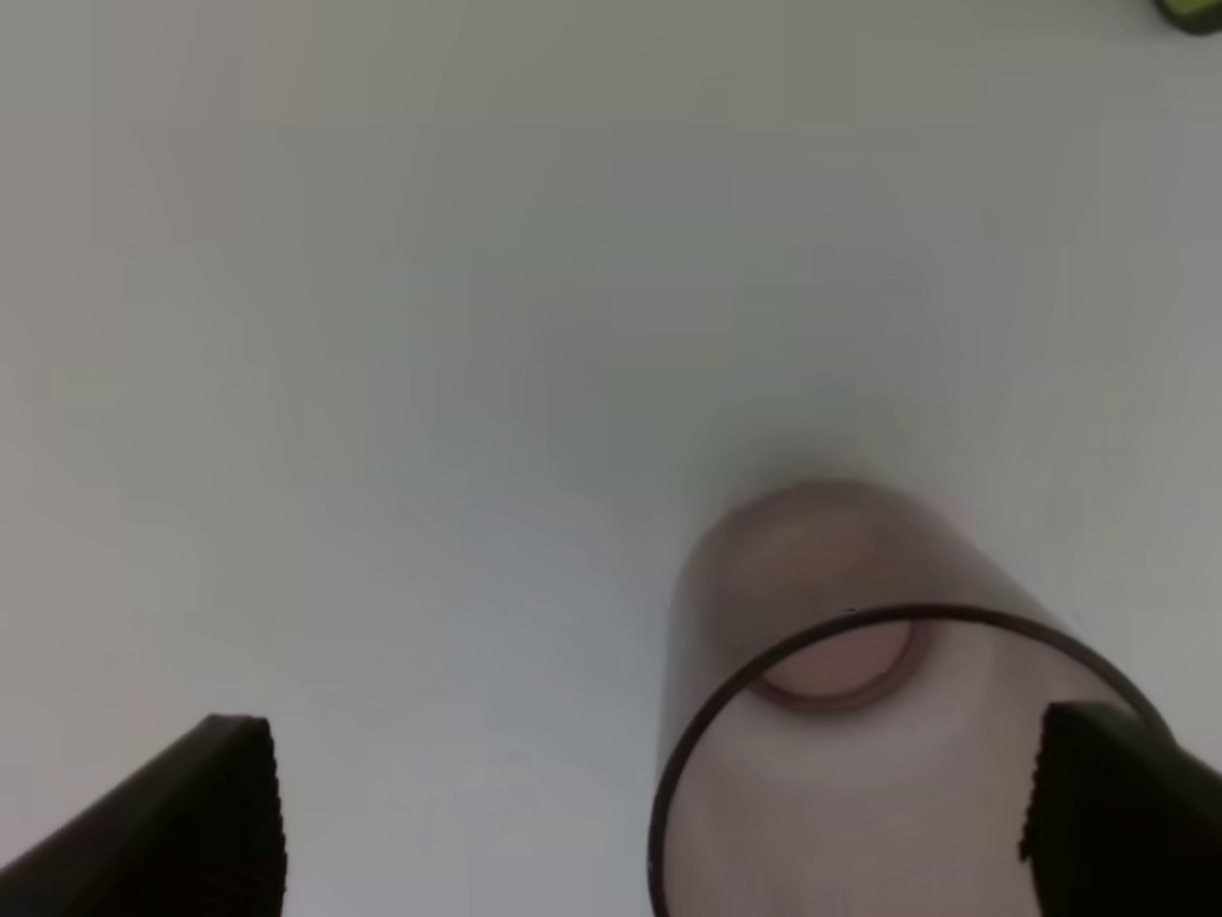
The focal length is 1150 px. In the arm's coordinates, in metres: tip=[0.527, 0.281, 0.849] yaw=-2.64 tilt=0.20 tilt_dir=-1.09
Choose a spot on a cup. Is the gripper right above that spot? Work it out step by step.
Cup: pixel (860, 707)
Going straight down, the gripper lands at: (633, 508)
Error right in the image ≈ 0.048 m
Error up in the image ≈ -0.044 m
Image right, in the arm's axes = (cos(yaw), sin(yaw)) = (cos(-2.64), sin(-2.64)) = (-0.877, -0.481)
Image up, in the arm's axes = (-sin(yaw), cos(yaw)) = (0.481, -0.877)
Move = error right × image right + error up × image up = 0.048 × (-0.877, -0.481) + (-0.044) × (0.481, -0.877) = (-0.063, 0.015) m
Target = tip + move = (0.527, 0.281) + (-0.063, 0.015) = (0.464, 0.296) m
Distance to move = √((-0.063)² + 0.015²) = 0.065 m
Lined up (within 0.02 m)? 0.065 ≥ 0.02, so no
